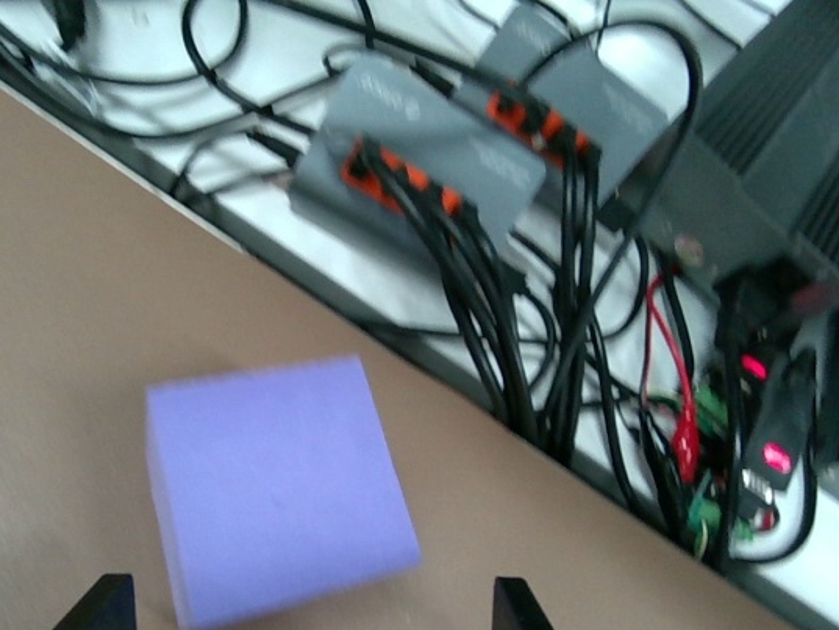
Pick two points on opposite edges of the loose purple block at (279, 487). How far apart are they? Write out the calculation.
Physical span ≈ 6.0 cm
Opposite edges: (255, 370), (302, 600)
Span in the image = √((302 - 255)² + (600 - 370)²) = 235 px
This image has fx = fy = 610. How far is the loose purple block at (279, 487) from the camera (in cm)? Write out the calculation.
Depth = focal length × physical span / span in the image = 610 × 6.0 / 235 = 15.6 cm
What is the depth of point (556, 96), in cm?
28.7
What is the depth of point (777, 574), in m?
0.285
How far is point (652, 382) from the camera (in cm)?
29.8
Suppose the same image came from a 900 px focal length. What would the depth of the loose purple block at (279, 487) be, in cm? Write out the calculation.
Depth = focal length × physical span / span in the image = 900 × 6.0 / 235 = 23.0 cm
